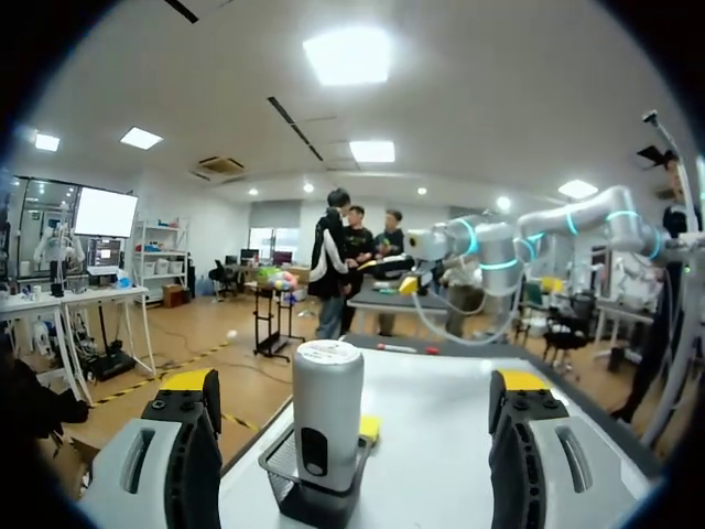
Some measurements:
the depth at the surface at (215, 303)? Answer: 3953mm
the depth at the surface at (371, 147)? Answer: 2868mm
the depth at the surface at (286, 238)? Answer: 5126mm
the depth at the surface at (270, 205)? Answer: 5152mm
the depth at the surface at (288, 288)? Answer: 2023mm
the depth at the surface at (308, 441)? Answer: 126mm
